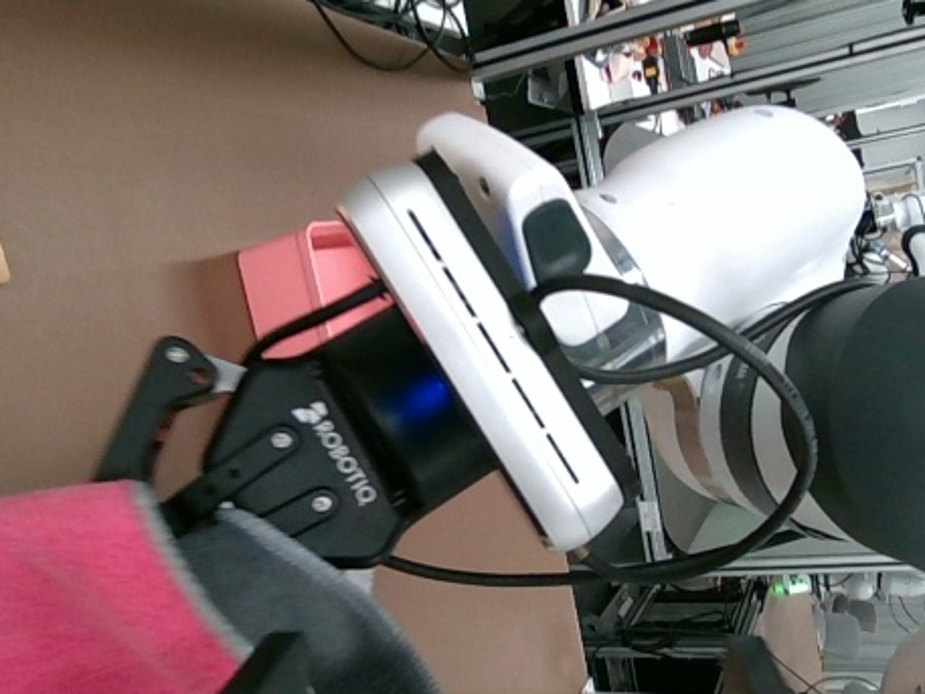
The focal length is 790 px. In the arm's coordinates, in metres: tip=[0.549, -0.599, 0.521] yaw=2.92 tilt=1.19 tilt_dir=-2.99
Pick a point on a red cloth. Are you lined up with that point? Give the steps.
Red cloth: at (65, 630)
Spot straight below the gripper: (115, 643)
Offset right in the image ≈ -0.007 m
Offset up in the image ≈ 0.004 m
Image right, in the arm's axes = (cos(yaw), sin(yaw)) = (cos(2.92), sin(2.92)) = (-0.976, 0.220)
Image up, in the arm's axes = (-sin(yaw), cos(yaw)) = (-0.220, -0.976)
Move = offset right × image right + offset up × image up = -0.007 × (-0.976, 0.220) + 0.004 × (-0.220, -0.976) = (0.006, -0.005) m
New position = tip + move = (0.549, -0.599) + (0.006, -0.005) = (0.555, -0.604) m
Length of the move = √(0.006² + (-0.005)²) = 0.008 m
Lined up (within 0.02 m)? 0.008 < 0.02, so yes
